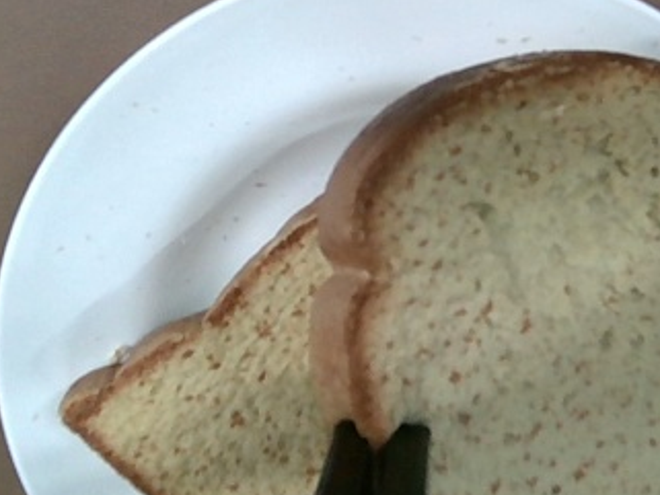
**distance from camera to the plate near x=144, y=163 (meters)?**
0.203

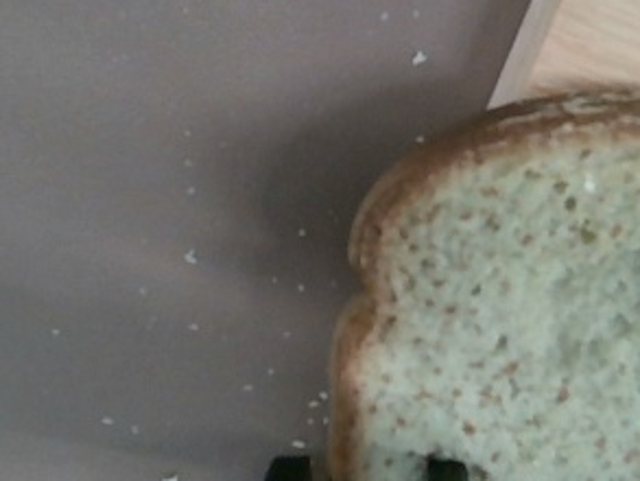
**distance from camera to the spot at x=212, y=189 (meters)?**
0.167

